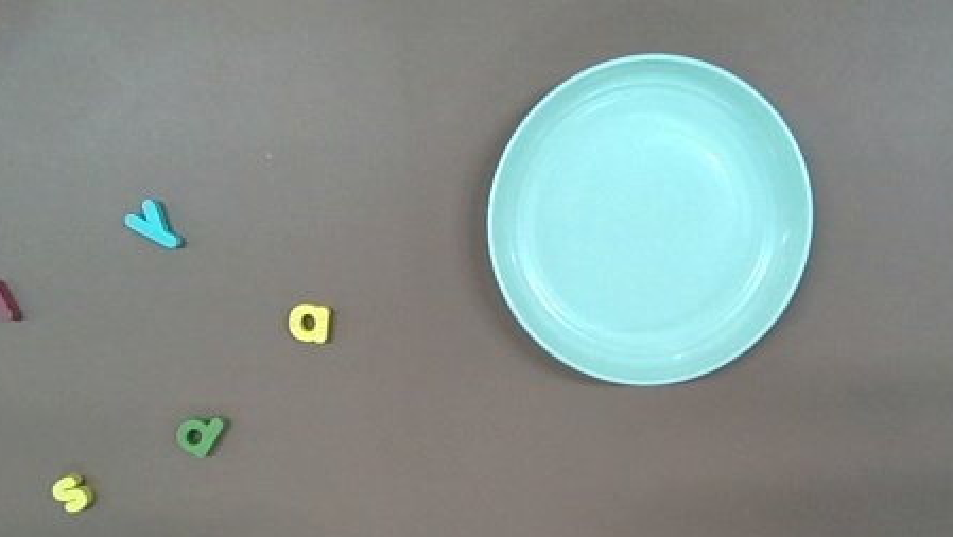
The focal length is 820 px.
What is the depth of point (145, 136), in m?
0.513
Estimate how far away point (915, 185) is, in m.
0.518
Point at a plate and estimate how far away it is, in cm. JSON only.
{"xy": [648, 226], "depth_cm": 52.1}
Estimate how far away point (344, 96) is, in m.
0.507
